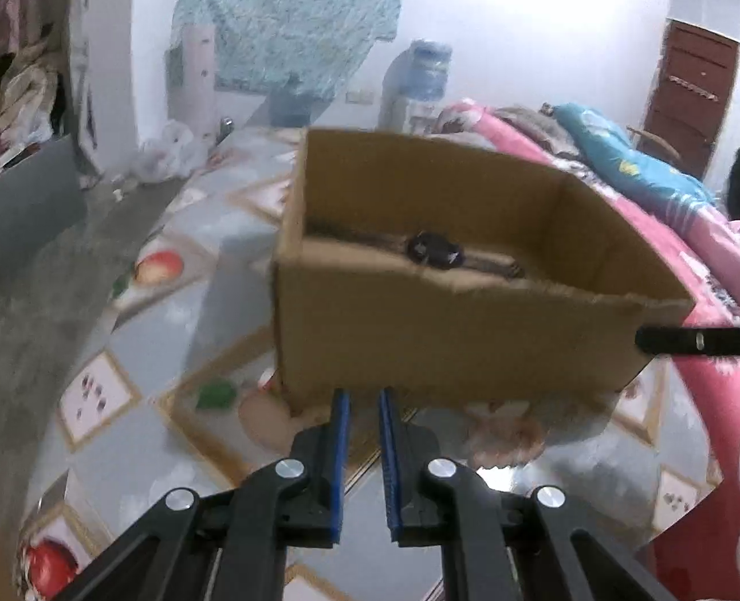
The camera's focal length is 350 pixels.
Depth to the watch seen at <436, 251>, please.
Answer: around 34.9 centimetres
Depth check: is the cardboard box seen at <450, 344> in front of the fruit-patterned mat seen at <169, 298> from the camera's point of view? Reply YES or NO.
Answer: YES
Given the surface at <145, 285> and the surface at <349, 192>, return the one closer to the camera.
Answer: the surface at <145, 285>
